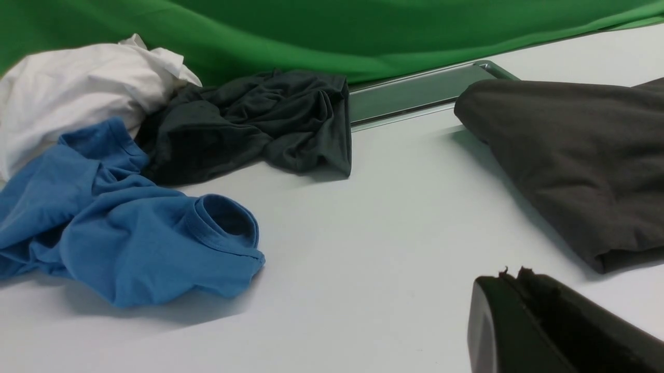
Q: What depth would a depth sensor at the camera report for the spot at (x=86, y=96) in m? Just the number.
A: 0.479
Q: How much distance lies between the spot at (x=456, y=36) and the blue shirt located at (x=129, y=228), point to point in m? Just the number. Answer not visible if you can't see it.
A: 0.493
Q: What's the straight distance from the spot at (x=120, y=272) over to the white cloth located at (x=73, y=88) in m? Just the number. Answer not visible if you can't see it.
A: 0.228
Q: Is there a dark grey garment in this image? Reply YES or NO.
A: YES
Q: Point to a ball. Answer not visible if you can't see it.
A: not visible
